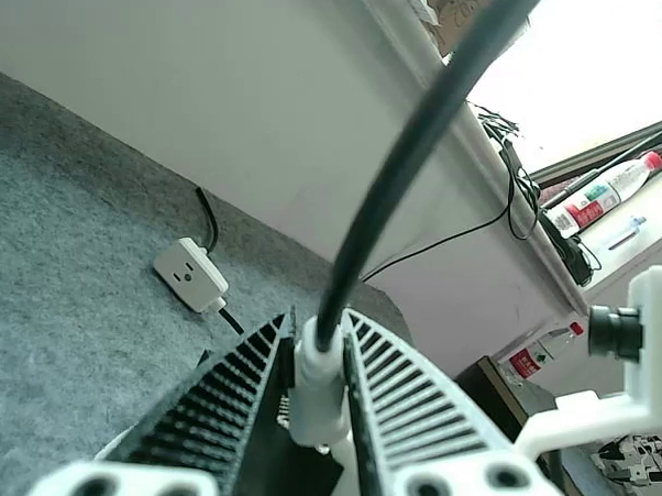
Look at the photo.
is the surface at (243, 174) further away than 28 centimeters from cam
yes
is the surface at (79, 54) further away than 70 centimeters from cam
no
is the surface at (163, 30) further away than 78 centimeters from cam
no
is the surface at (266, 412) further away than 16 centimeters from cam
no
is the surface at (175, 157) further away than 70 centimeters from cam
no
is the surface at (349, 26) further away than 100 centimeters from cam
no
